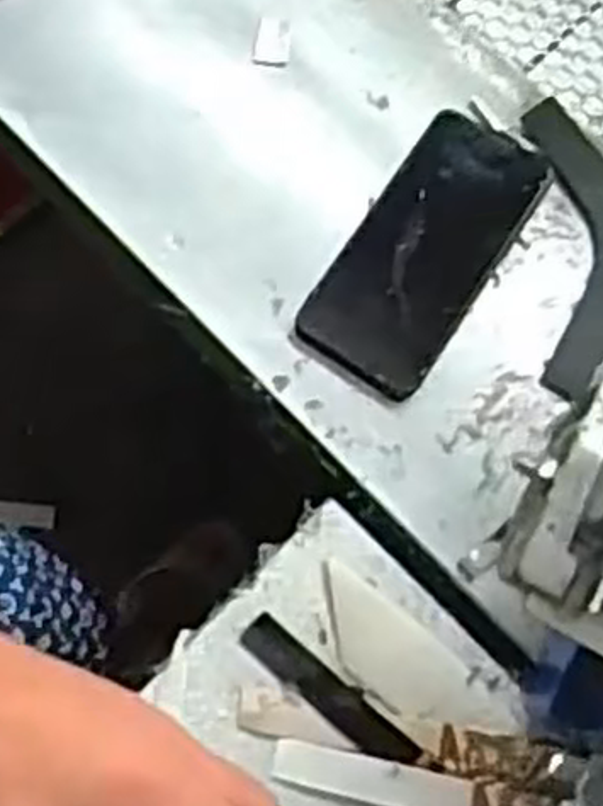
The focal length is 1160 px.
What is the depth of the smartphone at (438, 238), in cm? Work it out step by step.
Opposite edges: (502, 132), (345, 374)
Real span parallel to the image plane ~ 16.6 cm
Span in the image = sqrt((502 - 345)**2 + (374 - 132)**2) = 288 px
Distance from the camera = focal length * real span / span in the image = 1160 * 16.6 / 288 = 66.9 cm
